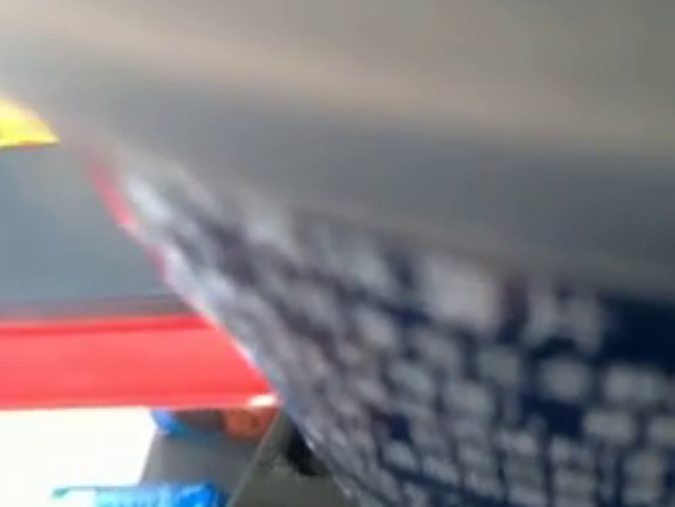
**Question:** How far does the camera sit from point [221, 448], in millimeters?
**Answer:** Approximately 764 millimeters.

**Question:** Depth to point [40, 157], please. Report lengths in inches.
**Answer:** It's roughly 16.9 inches from the lens.

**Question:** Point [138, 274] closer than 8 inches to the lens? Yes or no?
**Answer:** No

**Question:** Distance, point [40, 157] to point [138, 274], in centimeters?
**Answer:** 9.6 centimeters

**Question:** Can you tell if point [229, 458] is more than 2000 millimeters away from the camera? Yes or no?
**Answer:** No

